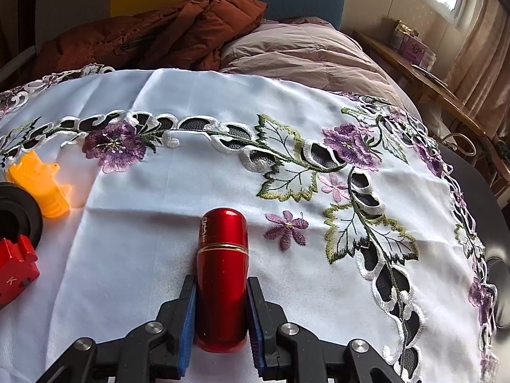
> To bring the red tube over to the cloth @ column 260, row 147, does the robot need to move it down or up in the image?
up
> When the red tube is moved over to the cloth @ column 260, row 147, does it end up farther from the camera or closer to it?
farther
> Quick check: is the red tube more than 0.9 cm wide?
yes
